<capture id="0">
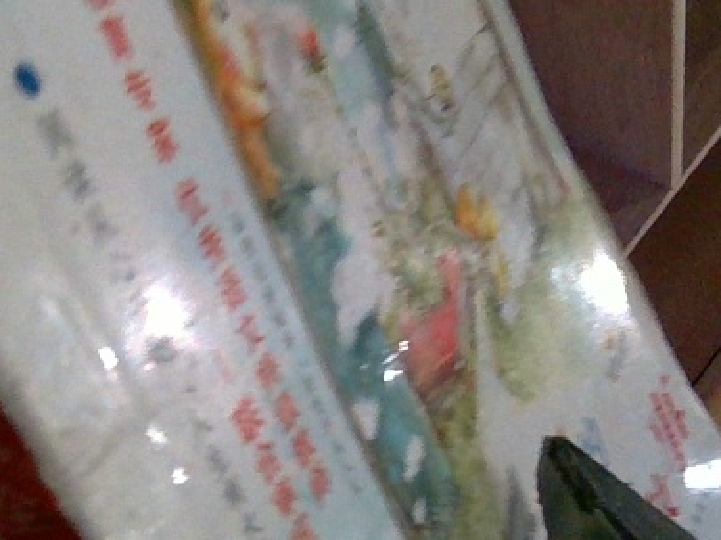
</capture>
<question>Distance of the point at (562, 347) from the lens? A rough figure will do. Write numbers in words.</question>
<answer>fourteen centimetres</answer>
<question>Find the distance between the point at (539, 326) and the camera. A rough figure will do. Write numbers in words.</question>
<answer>thirteen centimetres</answer>
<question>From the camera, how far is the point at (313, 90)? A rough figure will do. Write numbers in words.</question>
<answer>ten centimetres</answer>
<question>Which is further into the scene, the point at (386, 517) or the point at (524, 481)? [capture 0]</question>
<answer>the point at (524, 481)</answer>
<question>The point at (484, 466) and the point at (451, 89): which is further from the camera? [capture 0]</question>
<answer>the point at (451, 89)</answer>
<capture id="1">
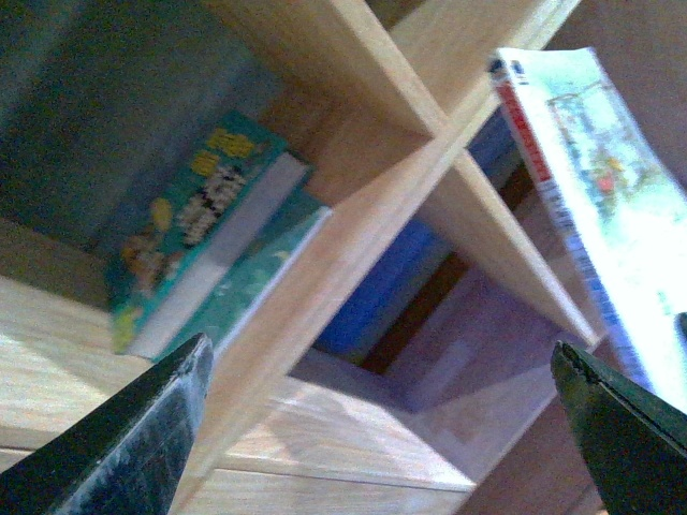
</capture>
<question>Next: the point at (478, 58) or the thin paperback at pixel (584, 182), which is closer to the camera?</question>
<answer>the thin paperback at pixel (584, 182)</answer>
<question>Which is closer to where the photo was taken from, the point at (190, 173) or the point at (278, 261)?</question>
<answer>the point at (278, 261)</answer>
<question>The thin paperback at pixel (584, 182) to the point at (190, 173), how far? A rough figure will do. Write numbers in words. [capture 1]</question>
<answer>forty-one centimetres</answer>
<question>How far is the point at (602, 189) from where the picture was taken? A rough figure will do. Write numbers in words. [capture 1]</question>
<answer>twenty-two centimetres</answer>
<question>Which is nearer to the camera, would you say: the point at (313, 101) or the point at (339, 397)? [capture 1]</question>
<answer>the point at (313, 101)</answer>
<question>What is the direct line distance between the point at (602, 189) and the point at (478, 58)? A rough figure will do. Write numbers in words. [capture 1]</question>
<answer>nineteen centimetres</answer>
